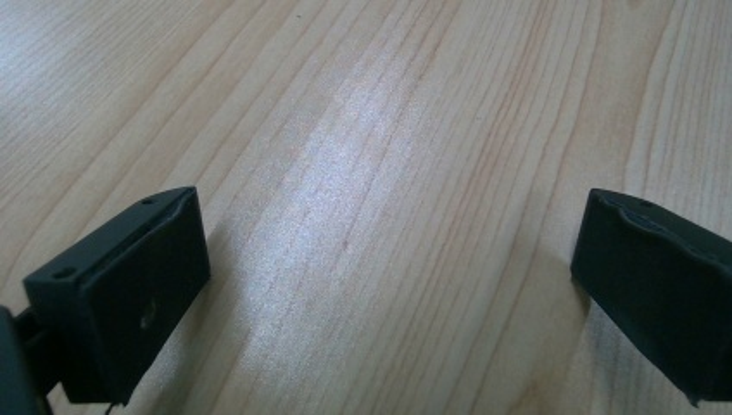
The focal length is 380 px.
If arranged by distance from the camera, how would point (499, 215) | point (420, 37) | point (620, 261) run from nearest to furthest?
1. point (620, 261)
2. point (499, 215)
3. point (420, 37)

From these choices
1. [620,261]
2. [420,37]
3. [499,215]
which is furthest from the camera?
[420,37]

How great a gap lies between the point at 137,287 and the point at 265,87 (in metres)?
0.075

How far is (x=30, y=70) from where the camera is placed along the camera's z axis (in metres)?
0.118

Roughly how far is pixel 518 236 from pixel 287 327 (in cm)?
6.4

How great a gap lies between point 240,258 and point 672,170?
12.4 cm

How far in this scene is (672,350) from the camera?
0.063 meters

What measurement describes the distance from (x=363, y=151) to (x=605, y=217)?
62 millimetres

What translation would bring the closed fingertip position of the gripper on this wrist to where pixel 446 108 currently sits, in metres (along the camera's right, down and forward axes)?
(0.014, -0.037, 0.002)

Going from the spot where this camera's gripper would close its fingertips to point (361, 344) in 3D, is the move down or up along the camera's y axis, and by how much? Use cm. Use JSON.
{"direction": "down", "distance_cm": 2.6}

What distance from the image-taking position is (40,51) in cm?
12.1

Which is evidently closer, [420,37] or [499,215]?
[499,215]

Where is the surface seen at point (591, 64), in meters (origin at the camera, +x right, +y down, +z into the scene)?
(0.075, -0.047, 0.123)

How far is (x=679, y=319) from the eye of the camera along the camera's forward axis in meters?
0.061

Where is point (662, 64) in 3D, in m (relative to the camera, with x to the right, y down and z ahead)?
(0.099, -0.047, 0.123)

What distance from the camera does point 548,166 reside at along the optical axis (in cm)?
10.7

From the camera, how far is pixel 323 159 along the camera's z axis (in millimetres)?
107

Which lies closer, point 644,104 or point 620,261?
point 620,261

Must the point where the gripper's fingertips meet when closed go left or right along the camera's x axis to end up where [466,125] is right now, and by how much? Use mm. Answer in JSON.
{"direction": "right", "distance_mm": 20}

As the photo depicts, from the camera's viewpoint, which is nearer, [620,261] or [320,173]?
[620,261]

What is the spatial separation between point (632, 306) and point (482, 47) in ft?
0.299

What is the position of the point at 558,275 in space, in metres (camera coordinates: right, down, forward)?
(0.050, 0.018, 0.095)

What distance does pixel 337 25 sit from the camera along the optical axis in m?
0.128

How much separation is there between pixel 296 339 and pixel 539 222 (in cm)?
7.0

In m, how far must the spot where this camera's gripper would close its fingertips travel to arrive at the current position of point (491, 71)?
0.059

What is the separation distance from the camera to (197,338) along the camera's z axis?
8.8cm

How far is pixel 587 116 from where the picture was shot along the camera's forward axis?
4.51 inches
